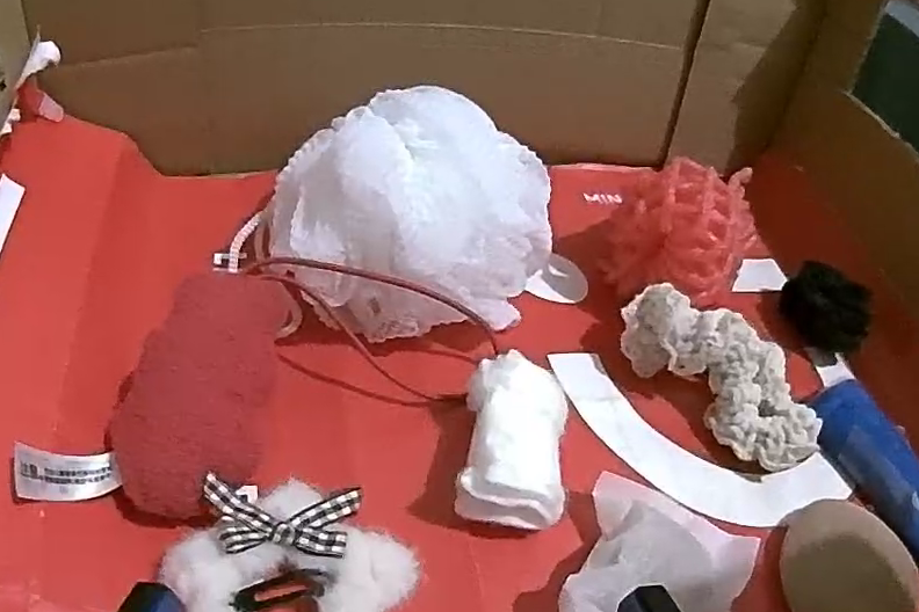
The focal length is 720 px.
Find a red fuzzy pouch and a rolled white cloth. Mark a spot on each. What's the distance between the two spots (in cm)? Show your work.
Red fuzzy pouch: pixel (194, 399), depth ≈ 18.2 cm
Rolled white cloth: pixel (512, 439), depth ≈ 18.6 cm
Gap across the image ≈ 8.3 cm
Depth gap = 18.6 - 18.2 = 0.4 cm
Straight-line distance = √(gap across the image² + depth gap²) = √(8.3² + 0.4²) = 8.3 cm
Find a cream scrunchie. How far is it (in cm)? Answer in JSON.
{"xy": [726, 363], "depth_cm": 21.1}
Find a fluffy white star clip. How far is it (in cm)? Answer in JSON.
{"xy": [286, 598], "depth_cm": 16.6}
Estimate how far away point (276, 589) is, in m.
0.167
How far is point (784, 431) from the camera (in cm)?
20.6
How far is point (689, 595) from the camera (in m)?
0.170
